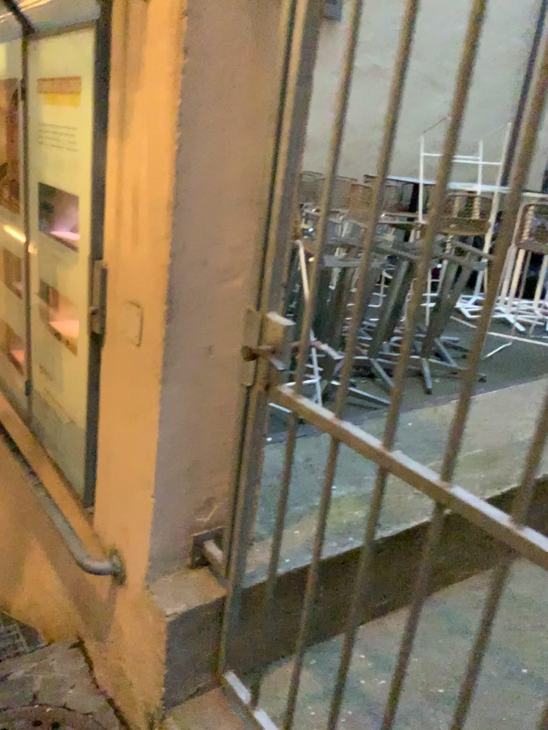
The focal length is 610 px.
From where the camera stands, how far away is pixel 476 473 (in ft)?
7.41

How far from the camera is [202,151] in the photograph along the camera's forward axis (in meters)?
1.26

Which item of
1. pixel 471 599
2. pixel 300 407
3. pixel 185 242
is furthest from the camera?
pixel 471 599

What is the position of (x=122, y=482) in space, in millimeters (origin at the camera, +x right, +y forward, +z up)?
(-390, 1572, -324)

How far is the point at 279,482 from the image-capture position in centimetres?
130

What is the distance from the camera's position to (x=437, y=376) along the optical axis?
11.1 ft

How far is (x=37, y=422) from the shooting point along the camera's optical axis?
7.09 ft

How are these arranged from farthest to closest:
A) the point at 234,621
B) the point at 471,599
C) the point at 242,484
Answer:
the point at 471,599
the point at 234,621
the point at 242,484

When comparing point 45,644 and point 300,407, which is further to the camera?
point 45,644

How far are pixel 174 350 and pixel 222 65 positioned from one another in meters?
0.61

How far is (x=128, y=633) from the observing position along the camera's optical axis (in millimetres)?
1612

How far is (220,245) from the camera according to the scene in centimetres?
136

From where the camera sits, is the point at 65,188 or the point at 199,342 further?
the point at 65,188

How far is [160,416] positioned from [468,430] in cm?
149

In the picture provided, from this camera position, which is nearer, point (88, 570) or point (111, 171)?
point (111, 171)

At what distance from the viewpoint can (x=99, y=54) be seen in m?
1.43

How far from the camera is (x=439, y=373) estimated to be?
343 cm

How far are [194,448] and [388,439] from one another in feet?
1.77

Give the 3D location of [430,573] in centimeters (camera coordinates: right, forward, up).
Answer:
(54, 208, -74)

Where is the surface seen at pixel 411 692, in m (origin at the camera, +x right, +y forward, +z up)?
(0.38, 1.68, -0.93)

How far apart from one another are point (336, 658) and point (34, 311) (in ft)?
4.79

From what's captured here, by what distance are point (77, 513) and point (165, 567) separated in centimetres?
40

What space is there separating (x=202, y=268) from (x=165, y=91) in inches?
14.4
